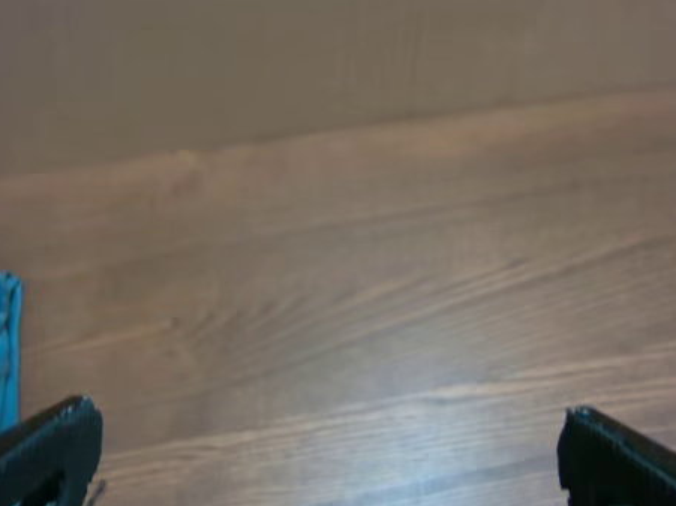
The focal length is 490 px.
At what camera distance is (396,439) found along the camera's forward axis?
0.411 meters

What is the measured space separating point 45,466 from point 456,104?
26.29 inches

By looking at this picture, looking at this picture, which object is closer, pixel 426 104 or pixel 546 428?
pixel 546 428

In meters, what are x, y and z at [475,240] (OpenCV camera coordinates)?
(0.152, -0.014, 0.539)

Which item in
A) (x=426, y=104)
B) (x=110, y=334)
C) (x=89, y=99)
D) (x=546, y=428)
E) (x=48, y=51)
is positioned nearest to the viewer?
(x=546, y=428)

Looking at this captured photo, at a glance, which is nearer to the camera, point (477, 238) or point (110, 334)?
point (110, 334)

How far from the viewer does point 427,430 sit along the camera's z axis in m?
0.415

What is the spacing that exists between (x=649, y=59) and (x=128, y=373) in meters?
0.768

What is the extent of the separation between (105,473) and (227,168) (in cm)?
36.2

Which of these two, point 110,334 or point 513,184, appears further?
point 513,184

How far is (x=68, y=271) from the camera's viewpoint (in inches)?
20.26

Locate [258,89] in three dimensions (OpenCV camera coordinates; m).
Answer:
(-0.096, -0.198, 0.586)

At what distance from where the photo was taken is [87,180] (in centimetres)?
59.6

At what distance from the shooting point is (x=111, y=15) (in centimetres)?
48.7

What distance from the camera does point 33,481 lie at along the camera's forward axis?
2.94 inches

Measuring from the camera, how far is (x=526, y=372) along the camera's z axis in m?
0.447

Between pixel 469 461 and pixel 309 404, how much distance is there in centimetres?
14.2

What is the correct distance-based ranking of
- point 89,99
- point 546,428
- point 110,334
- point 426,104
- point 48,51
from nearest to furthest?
1. point 546,428
2. point 110,334
3. point 48,51
4. point 89,99
5. point 426,104

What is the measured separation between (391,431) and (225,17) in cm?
44.6

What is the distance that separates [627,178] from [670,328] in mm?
208

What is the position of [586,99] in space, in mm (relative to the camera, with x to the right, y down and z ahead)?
(354, -219, 691)

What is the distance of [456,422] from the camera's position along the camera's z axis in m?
0.419

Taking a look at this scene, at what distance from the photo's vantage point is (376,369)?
449mm
